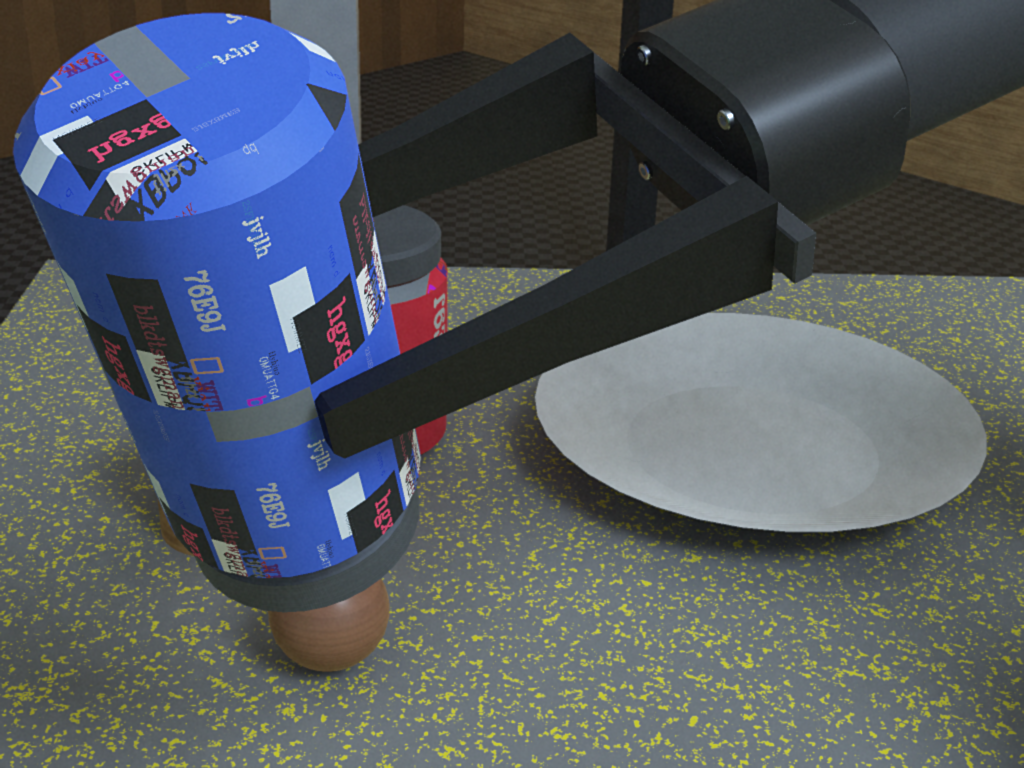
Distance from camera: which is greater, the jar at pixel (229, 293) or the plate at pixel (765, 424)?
The plate.

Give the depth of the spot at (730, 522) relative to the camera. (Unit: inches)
21.2 inches.

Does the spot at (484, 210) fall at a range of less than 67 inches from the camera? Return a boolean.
False

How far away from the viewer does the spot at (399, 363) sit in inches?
11.4 inches.

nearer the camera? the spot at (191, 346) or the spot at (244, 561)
The spot at (191, 346).

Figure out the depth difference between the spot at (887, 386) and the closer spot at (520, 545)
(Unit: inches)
4.0 inches.

